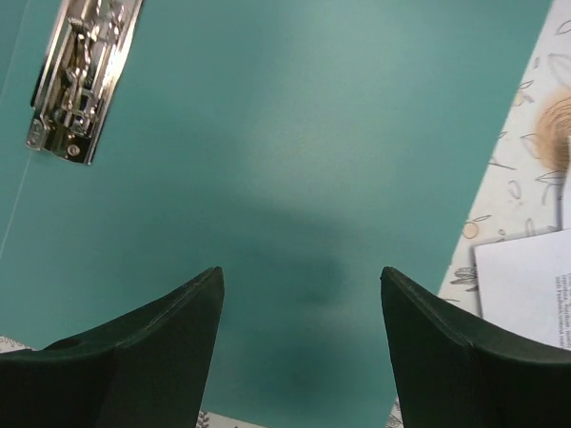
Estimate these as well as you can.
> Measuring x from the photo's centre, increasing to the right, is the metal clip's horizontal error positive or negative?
negative
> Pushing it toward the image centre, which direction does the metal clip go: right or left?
right
